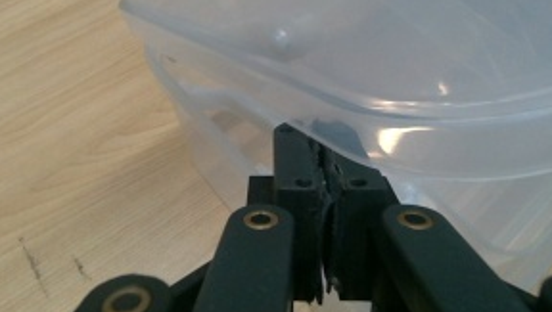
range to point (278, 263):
2.5 inches
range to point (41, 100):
11.5 inches
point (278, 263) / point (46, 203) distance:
9.4 inches
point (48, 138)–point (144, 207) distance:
3.4 inches
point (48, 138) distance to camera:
10.9 inches
